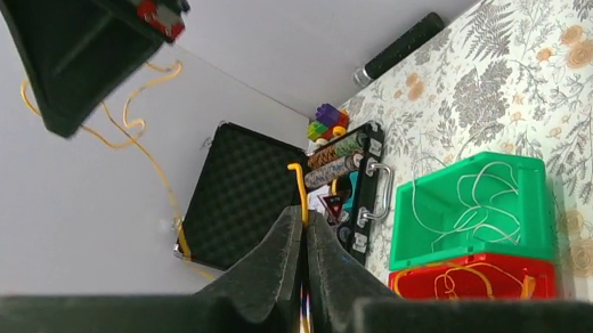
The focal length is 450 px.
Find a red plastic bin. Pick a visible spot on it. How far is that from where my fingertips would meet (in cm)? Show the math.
Where the fingertips would meet: pixel (305, 220), depth ≈ 14.9 cm
Red plastic bin: pixel (444, 281), depth ≈ 50.0 cm
Ahead = object depth - fingertip depth = 50.0 - 14.9 = 35.1 cm
Right of the fingertips ≈ 15.3 cm
Down from the fingertips ≈ 11.1 cm
Distance = √(ahead² + right² + down²) = √(35.1² + 15.3² + 11.1²) = 39.9 cm
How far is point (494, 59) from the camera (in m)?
0.679
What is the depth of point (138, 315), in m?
0.033
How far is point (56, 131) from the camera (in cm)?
22.0
